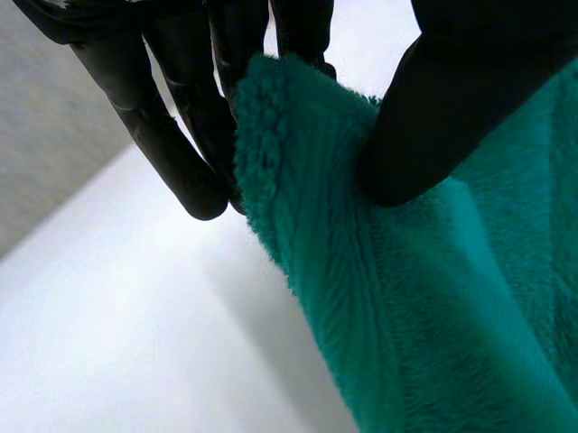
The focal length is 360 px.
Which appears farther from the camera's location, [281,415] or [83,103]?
[83,103]

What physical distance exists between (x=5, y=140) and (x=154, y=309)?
0.413 meters

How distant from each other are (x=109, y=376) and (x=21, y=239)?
1.389 feet

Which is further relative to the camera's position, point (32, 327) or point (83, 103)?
point (83, 103)

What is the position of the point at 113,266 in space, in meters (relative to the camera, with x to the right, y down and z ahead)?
(-0.190, 0.051, 0.380)

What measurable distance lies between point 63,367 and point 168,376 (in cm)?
12.8

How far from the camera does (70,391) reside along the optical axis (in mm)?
280

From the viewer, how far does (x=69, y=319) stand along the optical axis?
350mm

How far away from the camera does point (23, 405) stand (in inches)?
11.74

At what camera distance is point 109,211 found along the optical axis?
49.1 cm

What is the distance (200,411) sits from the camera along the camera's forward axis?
0.221m

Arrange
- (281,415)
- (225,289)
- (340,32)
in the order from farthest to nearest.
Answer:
(340,32) > (225,289) > (281,415)

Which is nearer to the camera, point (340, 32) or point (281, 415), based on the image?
point (281, 415)

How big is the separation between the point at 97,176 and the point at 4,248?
7.06 inches

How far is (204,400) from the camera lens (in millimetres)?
227

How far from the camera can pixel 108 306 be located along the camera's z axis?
33.5 centimetres

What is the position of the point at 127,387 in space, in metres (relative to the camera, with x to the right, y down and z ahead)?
(-0.117, 0.122, 0.255)

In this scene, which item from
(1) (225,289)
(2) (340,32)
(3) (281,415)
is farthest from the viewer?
(2) (340,32)

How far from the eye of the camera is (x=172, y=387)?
9.39 inches

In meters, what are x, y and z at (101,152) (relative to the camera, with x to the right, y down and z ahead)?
(-0.312, -0.112, 0.584)

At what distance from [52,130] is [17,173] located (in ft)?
0.275

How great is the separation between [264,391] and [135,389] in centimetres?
10.1

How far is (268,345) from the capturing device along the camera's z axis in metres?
0.236
